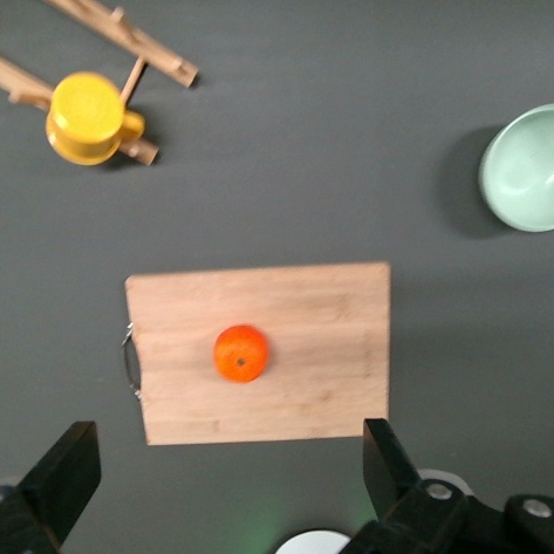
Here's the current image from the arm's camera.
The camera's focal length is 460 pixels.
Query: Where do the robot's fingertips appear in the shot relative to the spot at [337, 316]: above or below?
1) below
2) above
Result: 1
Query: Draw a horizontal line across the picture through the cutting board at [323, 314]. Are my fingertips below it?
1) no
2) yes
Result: 2
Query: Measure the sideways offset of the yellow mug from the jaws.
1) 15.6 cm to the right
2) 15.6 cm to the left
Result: 2
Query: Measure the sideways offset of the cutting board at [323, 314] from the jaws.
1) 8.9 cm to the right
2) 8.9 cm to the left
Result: 1
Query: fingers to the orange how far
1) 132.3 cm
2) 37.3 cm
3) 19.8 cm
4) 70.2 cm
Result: 2
